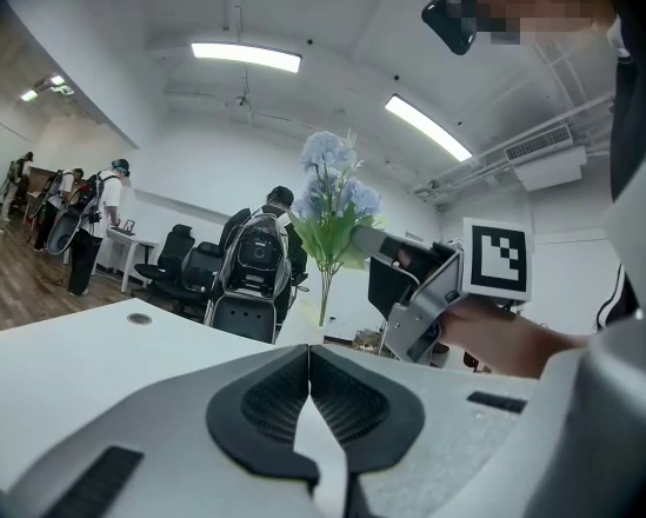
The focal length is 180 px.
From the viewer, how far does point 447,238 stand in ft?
10.123

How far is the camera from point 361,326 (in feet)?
9.469

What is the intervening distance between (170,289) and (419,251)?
220.9cm

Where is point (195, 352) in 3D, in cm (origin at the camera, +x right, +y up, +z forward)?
(-28.3, -21.2, 31.5)

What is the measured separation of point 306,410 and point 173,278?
2491 mm

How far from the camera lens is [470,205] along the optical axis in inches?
107.38

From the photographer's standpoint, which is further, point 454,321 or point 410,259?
point 410,259

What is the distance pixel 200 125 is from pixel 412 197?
3975mm

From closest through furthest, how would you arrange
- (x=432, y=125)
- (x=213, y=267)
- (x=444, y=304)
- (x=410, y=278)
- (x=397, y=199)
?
(x=444, y=304) < (x=410, y=278) < (x=432, y=125) < (x=213, y=267) < (x=397, y=199)

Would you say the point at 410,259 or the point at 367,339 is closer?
the point at 410,259

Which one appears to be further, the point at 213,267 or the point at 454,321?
the point at 213,267

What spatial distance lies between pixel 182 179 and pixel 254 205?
1.262 m

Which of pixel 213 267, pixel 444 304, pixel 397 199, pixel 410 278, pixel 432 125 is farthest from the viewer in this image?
pixel 397 199

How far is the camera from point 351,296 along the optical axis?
284.1 centimetres

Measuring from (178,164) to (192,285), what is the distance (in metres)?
1.990

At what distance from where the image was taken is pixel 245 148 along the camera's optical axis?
2.387 metres

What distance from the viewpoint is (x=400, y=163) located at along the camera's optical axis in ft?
8.988

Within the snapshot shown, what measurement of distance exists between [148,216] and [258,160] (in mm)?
1990

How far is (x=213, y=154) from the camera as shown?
7.423 ft

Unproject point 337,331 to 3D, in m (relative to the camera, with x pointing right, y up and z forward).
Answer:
(0.239, -1.183, 2.784)

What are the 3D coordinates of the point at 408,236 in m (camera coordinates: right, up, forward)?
(1.559, 0.417, 3.077)

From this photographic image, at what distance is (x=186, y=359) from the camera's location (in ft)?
0.909

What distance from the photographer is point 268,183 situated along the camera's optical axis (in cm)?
249.1
